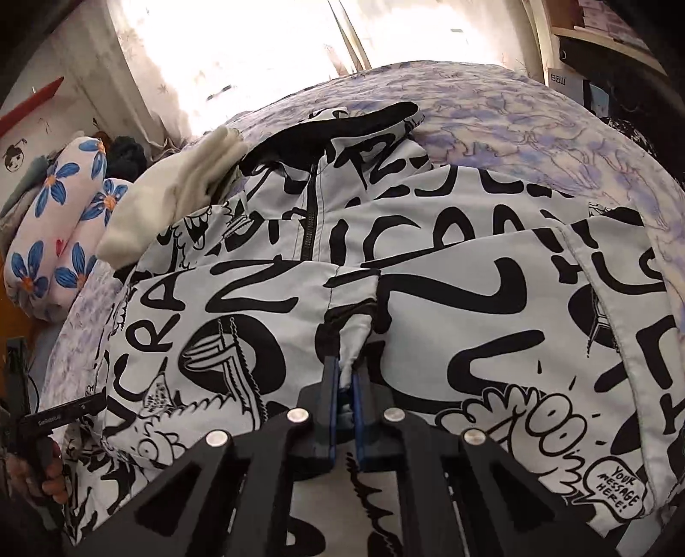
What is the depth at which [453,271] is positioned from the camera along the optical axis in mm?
172

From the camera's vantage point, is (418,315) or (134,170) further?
(134,170)

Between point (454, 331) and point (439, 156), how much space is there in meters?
0.24

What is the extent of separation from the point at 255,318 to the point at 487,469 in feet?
0.54

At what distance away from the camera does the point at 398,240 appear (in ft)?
0.70

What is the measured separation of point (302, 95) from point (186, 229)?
83.2cm

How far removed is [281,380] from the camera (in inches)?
5.76

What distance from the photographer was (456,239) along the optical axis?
20.1 centimetres

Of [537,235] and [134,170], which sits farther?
[134,170]

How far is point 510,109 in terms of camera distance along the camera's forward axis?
0.32 meters

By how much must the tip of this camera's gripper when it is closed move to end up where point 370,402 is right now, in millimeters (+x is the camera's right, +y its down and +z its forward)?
(8, 1, -44)

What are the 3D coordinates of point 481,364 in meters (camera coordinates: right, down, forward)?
(0.078, 0.039, 0.129)

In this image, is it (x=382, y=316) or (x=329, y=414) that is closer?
(x=329, y=414)

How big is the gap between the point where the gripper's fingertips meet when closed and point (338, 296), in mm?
48

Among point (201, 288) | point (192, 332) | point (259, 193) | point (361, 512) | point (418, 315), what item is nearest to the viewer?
point (361, 512)

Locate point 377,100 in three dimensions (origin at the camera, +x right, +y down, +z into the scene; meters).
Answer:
(0.075, -0.424, 0.456)

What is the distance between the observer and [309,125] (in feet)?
1.04

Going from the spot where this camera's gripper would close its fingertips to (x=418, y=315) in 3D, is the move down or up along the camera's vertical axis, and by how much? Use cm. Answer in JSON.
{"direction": "up", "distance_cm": 2.4}

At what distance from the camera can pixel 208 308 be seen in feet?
0.69

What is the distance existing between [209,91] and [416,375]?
153.6 centimetres

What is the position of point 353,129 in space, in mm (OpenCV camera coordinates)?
(14, -218, 297)

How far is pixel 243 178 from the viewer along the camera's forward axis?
422 millimetres

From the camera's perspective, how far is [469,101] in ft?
1.20

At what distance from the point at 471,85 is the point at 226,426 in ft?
2.41

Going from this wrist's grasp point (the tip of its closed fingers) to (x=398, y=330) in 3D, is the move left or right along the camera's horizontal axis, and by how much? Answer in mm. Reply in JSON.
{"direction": "right", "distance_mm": 31}

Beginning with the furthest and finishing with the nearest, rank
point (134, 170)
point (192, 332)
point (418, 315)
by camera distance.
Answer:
point (134, 170)
point (192, 332)
point (418, 315)

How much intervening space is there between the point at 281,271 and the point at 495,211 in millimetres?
193
